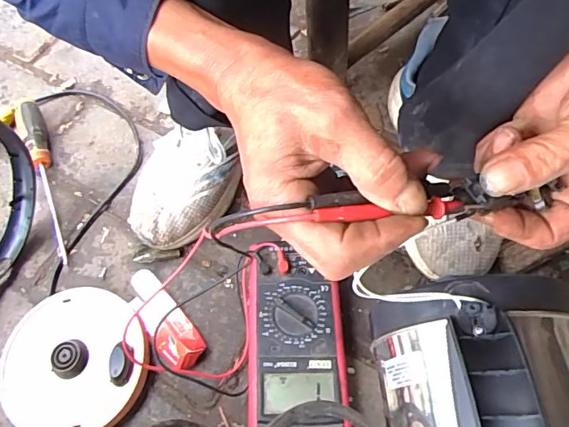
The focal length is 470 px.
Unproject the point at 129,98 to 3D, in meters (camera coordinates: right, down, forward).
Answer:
(-0.212, -0.157, 0.620)

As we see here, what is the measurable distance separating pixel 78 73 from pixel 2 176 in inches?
7.12

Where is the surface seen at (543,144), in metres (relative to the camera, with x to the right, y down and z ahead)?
(0.135, -0.036, 0.260)

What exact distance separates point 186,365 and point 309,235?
0.28 meters

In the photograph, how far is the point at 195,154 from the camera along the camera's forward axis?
18.96 inches

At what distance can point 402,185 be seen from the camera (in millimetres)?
232

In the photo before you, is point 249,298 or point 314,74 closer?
point 314,74

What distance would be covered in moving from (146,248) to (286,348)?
0.20m

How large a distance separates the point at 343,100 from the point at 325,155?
0.089ft

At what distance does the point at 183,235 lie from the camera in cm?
49.9

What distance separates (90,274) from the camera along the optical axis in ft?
1.65

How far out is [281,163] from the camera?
229 mm

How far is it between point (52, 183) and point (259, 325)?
320 millimetres

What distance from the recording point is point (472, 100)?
335 millimetres

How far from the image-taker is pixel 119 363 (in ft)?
1.41

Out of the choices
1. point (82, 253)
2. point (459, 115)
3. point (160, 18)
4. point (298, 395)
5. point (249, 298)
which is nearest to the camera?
point (160, 18)

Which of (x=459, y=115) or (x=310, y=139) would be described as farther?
(x=459, y=115)

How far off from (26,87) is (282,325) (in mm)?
496

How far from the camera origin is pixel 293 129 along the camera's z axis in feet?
0.75

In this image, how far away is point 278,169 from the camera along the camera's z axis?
228mm

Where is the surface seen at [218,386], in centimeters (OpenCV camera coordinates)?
(-6.5, 16.7, 45.0)

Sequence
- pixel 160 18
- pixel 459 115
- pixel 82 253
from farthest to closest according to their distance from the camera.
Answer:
pixel 82 253, pixel 459 115, pixel 160 18

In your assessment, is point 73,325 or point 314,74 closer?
point 314,74
